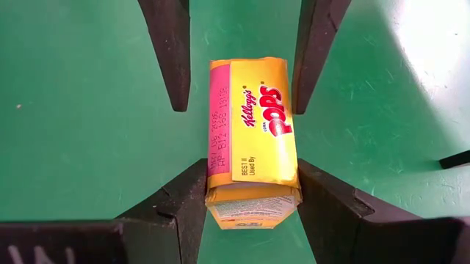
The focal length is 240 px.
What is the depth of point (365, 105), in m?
0.285
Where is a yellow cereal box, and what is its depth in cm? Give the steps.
Location: (253, 198)
Edges: (208, 144), (293, 141)
Apparent size = √((293 - 208)² + (144 - 141)²) = 85 px
Physical size ≈ 3.6 cm
Distance from the camera = focal length × physical size / apparent size = 240 × 3.6 / 85 = 10.2 cm
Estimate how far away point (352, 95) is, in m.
0.289
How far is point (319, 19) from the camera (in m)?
0.094
